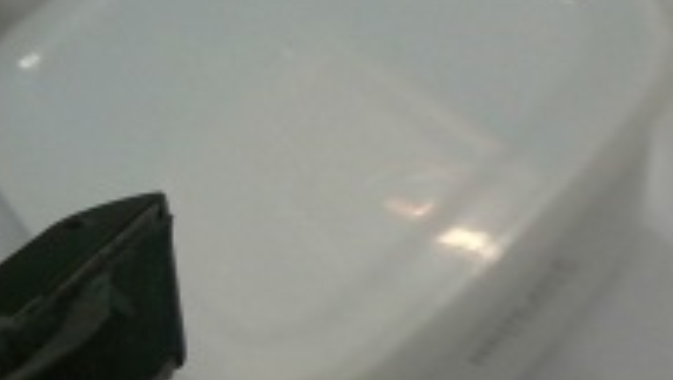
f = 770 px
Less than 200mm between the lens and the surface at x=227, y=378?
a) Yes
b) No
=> a)
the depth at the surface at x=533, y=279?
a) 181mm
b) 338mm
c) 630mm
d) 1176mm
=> a)
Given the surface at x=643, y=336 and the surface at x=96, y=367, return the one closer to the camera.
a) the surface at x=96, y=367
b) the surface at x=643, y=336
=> a)
